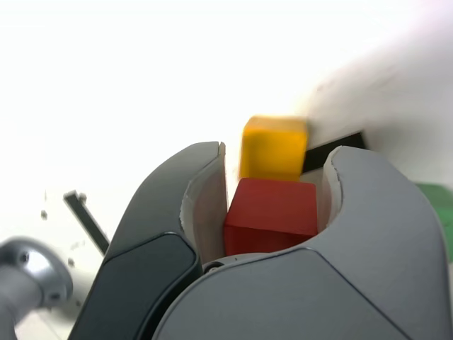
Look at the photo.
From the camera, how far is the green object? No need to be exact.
18cm
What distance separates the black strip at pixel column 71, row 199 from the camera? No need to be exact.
29cm
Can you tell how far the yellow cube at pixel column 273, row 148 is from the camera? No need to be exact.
18cm
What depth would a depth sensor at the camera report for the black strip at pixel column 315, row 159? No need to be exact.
21cm
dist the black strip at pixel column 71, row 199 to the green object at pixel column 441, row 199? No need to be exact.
32cm
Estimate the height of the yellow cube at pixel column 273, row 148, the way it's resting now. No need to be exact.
4cm
